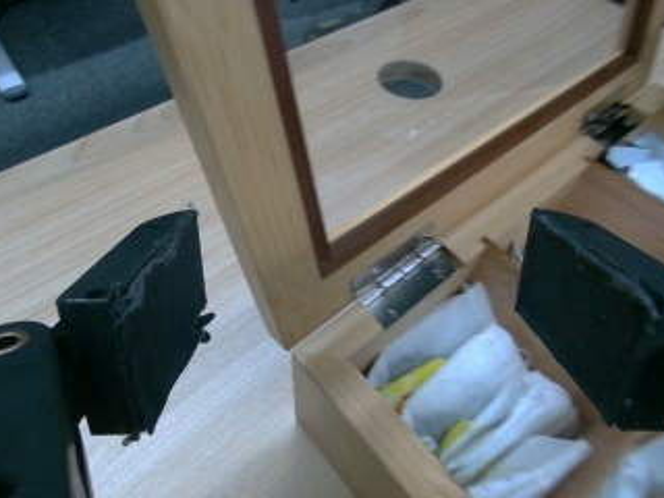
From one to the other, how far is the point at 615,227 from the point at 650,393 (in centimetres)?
15.9

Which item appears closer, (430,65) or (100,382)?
(100,382)

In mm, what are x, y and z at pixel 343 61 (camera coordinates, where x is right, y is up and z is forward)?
(9, 148, 354)

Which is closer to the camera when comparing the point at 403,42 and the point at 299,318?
the point at 299,318

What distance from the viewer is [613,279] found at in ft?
0.202

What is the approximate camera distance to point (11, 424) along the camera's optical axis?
4.5 centimetres

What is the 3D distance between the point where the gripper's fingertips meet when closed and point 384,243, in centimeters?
3.4

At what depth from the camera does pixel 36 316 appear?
0.216 meters

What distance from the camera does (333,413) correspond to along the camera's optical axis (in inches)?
5.32

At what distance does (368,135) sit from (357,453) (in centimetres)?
21.8

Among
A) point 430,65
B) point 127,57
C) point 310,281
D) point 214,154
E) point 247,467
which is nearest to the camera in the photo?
point 214,154

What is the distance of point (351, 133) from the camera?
30.5 centimetres

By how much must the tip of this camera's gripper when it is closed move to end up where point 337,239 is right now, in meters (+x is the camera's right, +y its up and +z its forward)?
(-0.008, 0.005, 0.026)

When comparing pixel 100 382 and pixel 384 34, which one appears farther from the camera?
pixel 384 34

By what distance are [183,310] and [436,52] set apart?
1.158 feet

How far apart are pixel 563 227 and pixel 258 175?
0.210 feet

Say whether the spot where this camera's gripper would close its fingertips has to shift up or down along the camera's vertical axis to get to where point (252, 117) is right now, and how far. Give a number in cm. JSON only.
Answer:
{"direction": "up", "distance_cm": 3.0}

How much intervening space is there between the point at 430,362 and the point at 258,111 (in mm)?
108

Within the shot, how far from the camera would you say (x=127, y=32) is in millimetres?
1545

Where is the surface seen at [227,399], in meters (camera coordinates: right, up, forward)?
(-0.046, -0.066, 0.198)

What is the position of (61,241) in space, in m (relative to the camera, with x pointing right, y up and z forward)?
(-0.146, 0.004, 0.242)

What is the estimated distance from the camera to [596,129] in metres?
0.201

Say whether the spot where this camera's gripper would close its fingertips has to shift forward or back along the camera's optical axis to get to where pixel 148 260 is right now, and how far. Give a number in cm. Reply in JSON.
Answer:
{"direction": "back", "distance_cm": 4.1}

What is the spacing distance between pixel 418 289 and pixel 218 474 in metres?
0.111

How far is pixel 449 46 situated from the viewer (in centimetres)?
37.5

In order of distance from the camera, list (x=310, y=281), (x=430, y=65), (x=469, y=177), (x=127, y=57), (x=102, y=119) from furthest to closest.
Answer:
1. (x=127, y=57)
2. (x=102, y=119)
3. (x=430, y=65)
4. (x=469, y=177)
5. (x=310, y=281)

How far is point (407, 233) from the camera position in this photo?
0.150m
